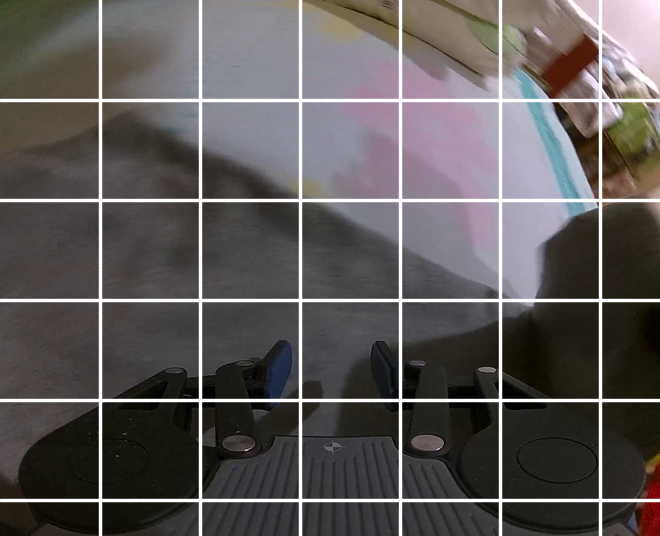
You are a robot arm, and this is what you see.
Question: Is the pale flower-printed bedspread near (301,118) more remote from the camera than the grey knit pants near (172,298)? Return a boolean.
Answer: true

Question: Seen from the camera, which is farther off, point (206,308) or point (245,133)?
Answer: point (245,133)

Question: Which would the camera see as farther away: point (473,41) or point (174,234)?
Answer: point (473,41)

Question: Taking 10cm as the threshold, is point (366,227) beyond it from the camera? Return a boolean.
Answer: true

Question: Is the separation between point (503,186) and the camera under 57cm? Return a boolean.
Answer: true

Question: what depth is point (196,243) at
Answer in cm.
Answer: 17.1cm

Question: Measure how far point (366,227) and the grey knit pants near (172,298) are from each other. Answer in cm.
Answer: 14.2cm

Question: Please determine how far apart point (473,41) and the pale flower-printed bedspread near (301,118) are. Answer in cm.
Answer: 44.5cm

